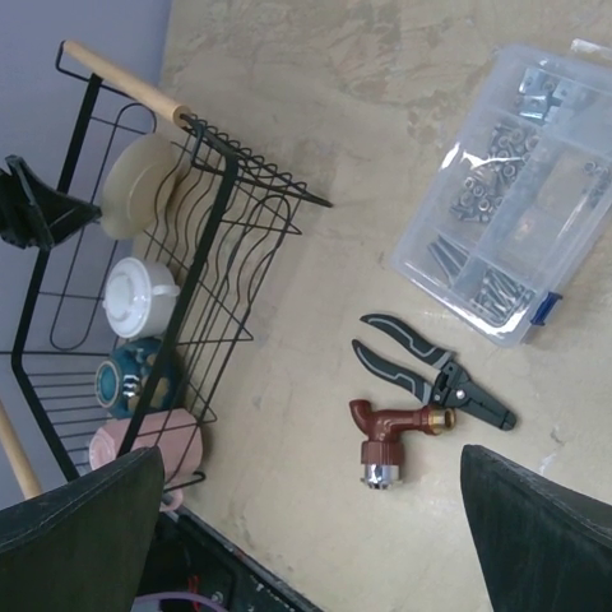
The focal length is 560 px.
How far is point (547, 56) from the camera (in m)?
0.41
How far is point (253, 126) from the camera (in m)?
0.69
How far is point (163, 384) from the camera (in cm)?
71.6
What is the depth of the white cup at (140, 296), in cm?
72.5
